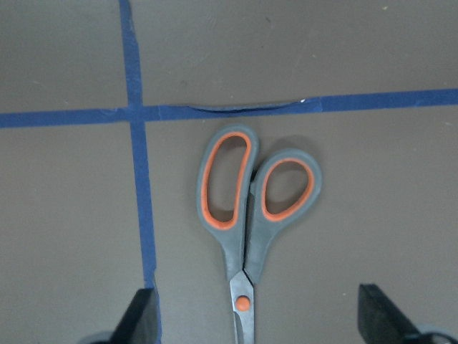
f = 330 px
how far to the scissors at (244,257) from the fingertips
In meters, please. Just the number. 0.065
